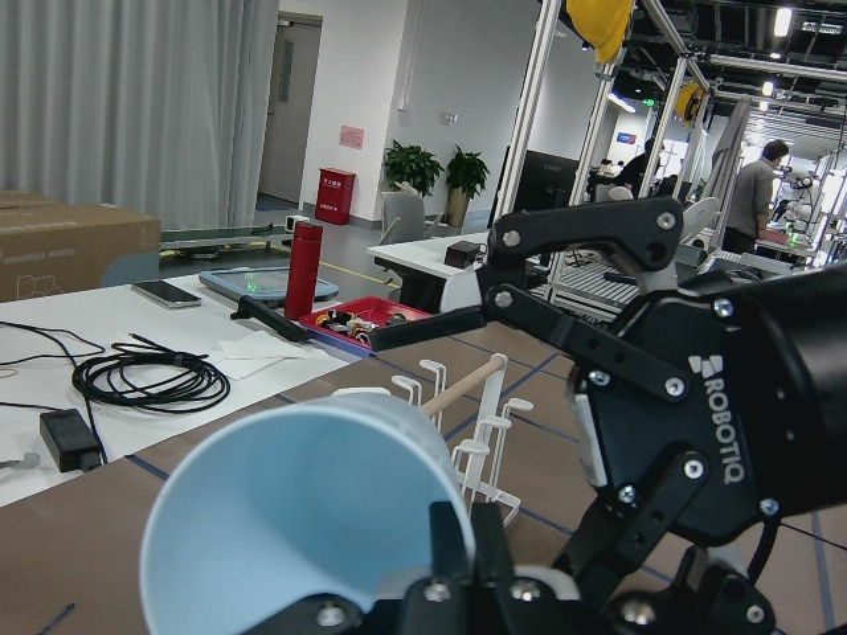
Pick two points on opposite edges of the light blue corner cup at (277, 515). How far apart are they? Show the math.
Real span ~ 7.9 cm
Endpoints: (143, 539), (455, 485)
Span in pixels = sqrt((455 - 143)**2 + (539 - 485)**2) = 317 px
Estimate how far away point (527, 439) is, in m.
0.90
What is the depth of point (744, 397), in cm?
18.8
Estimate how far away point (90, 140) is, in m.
3.55
